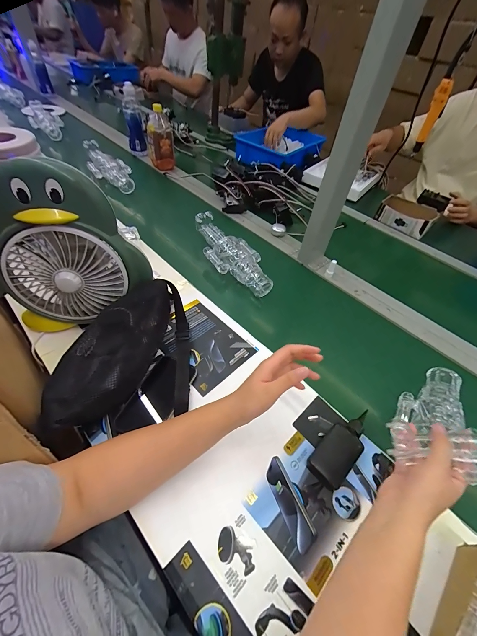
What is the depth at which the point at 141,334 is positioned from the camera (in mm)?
476

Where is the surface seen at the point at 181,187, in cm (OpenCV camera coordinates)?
(-22.2, -51.0, 105.1)

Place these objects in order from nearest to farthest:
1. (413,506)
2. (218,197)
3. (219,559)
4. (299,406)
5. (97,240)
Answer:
(413,506)
(219,559)
(97,240)
(299,406)
(218,197)

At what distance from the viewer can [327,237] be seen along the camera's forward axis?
72.3cm

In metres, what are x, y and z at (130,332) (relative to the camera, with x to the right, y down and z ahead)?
(-0.186, 0.025, 0.463)

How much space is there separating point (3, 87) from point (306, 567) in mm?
2584

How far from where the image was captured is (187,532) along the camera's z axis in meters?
0.35

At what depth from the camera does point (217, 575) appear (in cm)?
33.2

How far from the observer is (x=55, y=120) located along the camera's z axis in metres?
1.35

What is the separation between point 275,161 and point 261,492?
113.6 cm

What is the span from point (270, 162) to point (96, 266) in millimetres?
905

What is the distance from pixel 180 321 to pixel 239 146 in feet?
2.96

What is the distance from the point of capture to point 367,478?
0.42 m

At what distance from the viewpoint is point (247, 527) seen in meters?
0.36

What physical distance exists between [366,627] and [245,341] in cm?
40.6

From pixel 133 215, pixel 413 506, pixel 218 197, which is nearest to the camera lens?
pixel 413 506

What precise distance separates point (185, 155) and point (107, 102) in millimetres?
1442

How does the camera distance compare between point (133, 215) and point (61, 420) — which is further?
point (133, 215)

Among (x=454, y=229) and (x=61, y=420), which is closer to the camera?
(x=61, y=420)

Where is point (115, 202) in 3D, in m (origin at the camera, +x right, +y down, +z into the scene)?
(-0.521, -0.489, 1.144)

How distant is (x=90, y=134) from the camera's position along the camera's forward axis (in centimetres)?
148.6

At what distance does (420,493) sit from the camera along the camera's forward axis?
0.979ft

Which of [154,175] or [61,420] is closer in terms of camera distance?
[61,420]
